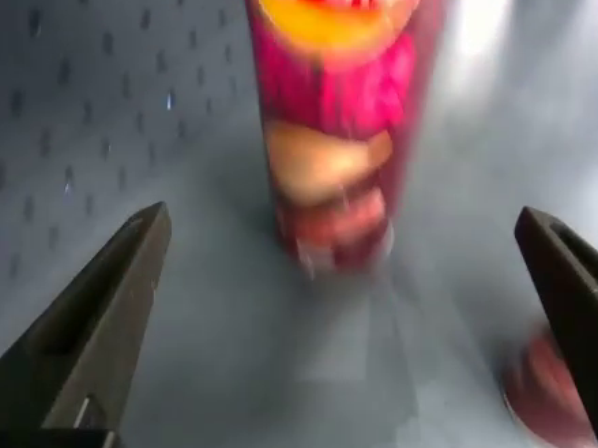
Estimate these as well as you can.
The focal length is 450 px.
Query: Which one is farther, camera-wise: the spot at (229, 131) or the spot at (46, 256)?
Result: The spot at (229, 131).
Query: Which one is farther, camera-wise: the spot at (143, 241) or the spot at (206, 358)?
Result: The spot at (206, 358).
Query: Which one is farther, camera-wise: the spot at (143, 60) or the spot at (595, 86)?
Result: The spot at (595, 86).
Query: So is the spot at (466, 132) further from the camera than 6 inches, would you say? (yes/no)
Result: Yes.
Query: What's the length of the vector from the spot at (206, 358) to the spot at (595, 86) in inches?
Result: 12.7 inches.
